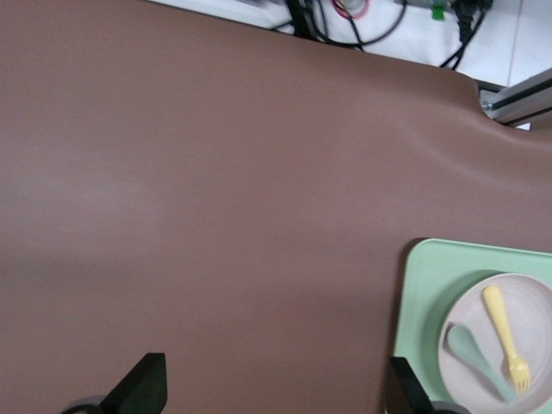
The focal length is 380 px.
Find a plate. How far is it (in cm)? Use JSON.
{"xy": [549, 318], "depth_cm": 50.0}
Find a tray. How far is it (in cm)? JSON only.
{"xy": [422, 289], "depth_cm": 48.1}
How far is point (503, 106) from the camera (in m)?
0.467
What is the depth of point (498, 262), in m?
0.497
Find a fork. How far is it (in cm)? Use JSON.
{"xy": [506, 337], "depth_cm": 49.0}
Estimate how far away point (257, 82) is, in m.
0.436
